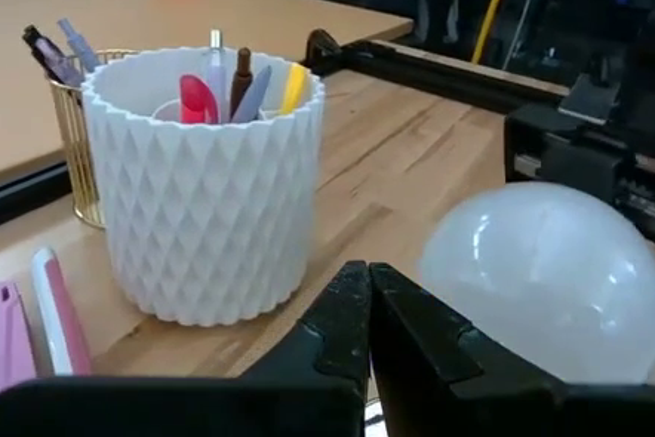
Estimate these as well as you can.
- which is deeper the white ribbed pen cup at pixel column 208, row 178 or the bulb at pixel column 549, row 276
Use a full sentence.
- Comparing the white ribbed pen cup at pixel column 208, row 178 with the bulb at pixel column 549, row 276, the object at greater depth is the white ribbed pen cup.
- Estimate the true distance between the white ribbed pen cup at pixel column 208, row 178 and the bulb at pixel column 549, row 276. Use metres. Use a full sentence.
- The real-world distance between the white ribbed pen cup at pixel column 208, row 178 and the bulb at pixel column 549, row 276 is approximately 0.138 m.
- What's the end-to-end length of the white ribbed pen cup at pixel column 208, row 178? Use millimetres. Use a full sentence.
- The estimated length of the white ribbed pen cup at pixel column 208, row 178 is 157 mm.
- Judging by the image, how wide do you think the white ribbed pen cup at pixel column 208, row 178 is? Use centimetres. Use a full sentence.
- Side to side, the width of the white ribbed pen cup at pixel column 208, row 178 is about 10.9 cm.
